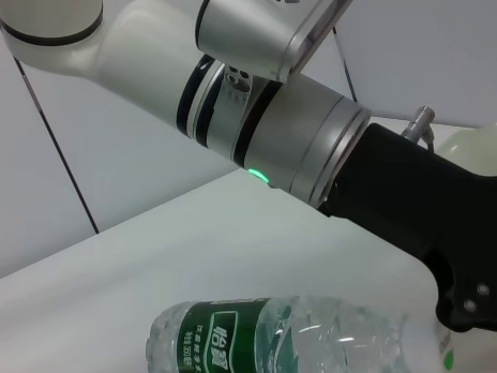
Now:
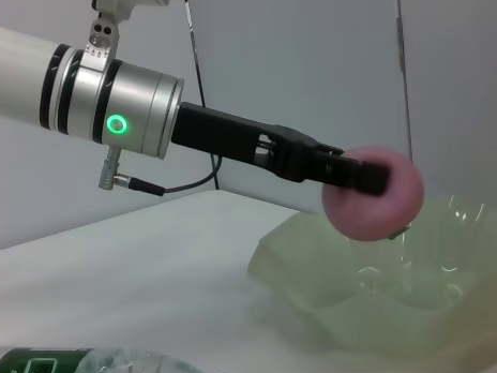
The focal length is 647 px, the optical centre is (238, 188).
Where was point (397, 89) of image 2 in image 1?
out of view
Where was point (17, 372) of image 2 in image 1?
[203, 326]
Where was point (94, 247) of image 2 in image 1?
[247, 191]
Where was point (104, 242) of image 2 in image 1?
[255, 186]
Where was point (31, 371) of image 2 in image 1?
[216, 325]
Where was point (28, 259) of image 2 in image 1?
[187, 211]
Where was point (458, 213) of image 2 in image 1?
out of view
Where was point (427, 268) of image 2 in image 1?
out of view
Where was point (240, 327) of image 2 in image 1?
[410, 259]
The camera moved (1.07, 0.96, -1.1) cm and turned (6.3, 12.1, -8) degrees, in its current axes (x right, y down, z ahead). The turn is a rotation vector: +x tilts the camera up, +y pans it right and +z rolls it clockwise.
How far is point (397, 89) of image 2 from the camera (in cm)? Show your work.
Same point in image 1: out of view, so can't triangulate
Depth ~ 59.1 cm
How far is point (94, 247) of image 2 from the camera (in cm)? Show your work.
Same point in image 1: (247, 191)
Lens distortion: small
With the camera's turn undone = (247, 191) rotated by (-6.3, -12.1, 8) degrees = (103, 255)
Disparity in x = 103 - 94 = 9 px, too small to triangulate
Depth ~ 76.6 cm
